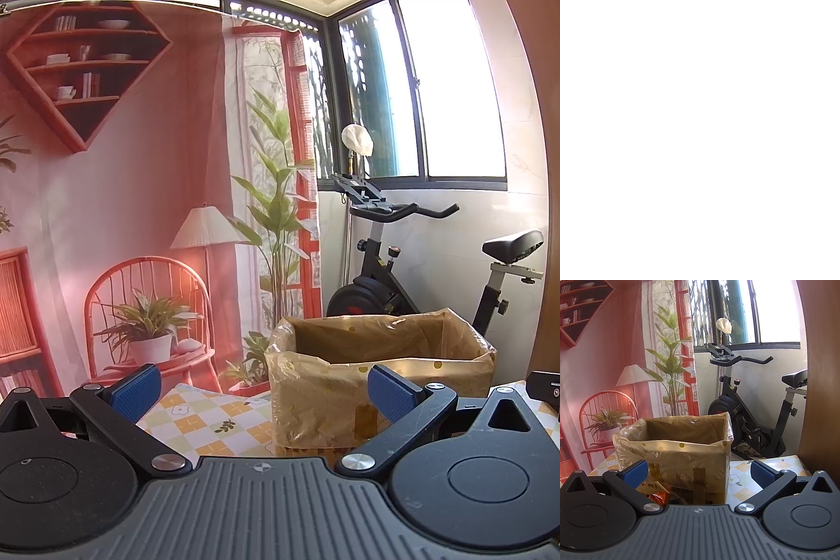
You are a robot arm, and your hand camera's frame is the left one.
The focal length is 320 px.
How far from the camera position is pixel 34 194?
655mm

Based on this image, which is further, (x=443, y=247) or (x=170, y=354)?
(x=443, y=247)

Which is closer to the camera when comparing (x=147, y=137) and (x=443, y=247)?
(x=147, y=137)

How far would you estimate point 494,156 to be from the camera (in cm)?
116.0

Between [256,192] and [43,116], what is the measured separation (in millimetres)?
745

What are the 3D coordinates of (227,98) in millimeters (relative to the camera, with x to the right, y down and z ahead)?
(-169, -611, 951)

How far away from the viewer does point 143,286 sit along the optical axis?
887 mm

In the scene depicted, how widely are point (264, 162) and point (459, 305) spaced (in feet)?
3.489

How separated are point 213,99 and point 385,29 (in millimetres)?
1369

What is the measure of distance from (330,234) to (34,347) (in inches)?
59.31

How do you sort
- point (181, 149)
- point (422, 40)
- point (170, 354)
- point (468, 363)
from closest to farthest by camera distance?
point (468, 363)
point (181, 149)
point (170, 354)
point (422, 40)

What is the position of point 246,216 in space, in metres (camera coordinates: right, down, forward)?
(-0.111, -0.214, 1.068)

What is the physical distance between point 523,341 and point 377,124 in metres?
1.431

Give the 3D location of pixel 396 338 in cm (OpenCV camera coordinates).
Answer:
(20.2, 10.0, 53.0)

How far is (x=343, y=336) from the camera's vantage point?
0.549 m

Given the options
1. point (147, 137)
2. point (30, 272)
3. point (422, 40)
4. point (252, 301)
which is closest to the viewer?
point (30, 272)

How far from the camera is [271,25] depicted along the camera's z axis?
3.303 ft

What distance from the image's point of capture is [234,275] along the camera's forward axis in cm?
107.6

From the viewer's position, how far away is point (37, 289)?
2.270 feet

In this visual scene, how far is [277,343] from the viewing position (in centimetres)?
44.6

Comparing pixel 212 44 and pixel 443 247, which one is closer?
pixel 212 44

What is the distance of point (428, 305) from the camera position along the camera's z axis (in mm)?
1489

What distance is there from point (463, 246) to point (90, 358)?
1.510m
